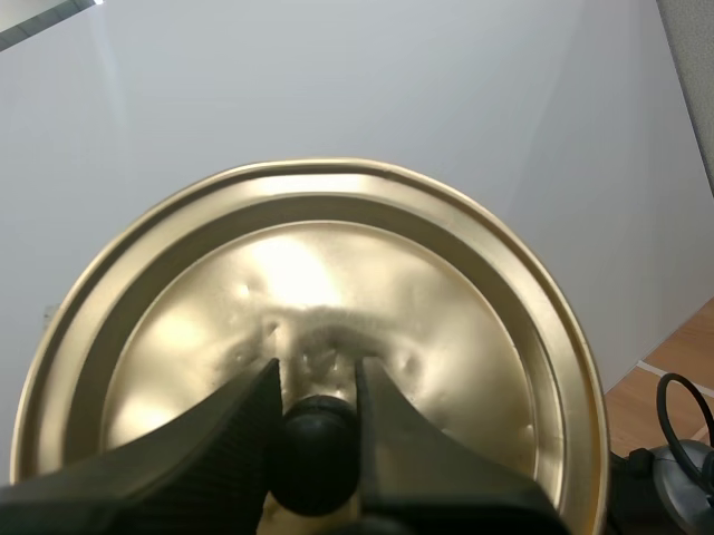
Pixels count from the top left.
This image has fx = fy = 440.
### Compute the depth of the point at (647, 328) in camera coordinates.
Roughly 27.8 inches.

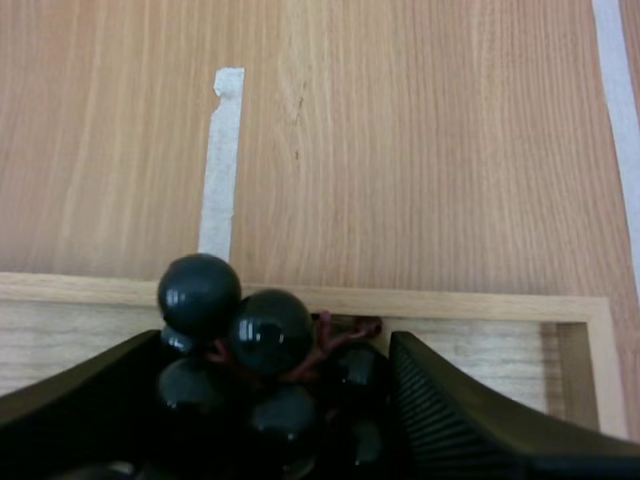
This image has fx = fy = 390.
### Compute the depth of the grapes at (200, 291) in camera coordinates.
Roughly 3.5 inches.

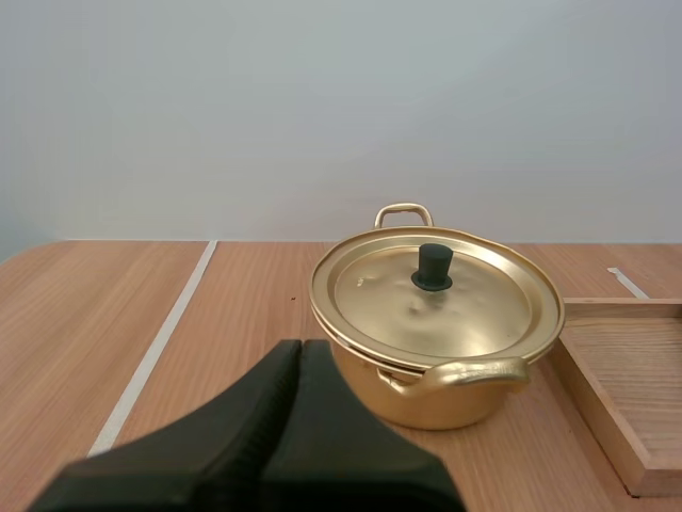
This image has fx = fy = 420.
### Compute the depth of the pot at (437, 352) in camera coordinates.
Roughly 9.0 inches.

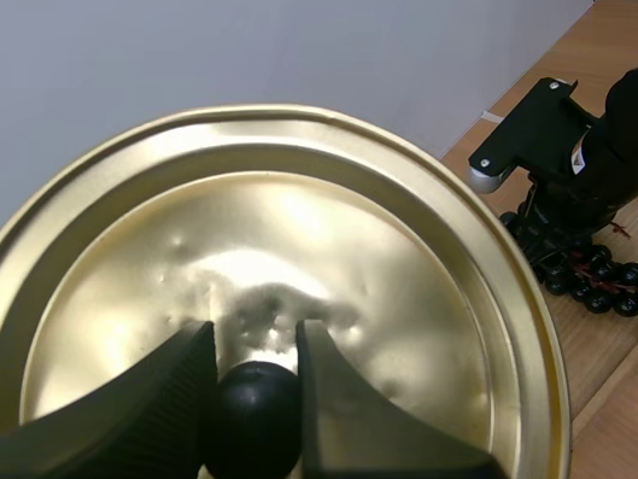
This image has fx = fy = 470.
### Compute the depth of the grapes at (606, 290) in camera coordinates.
Roughly 16.1 inches.

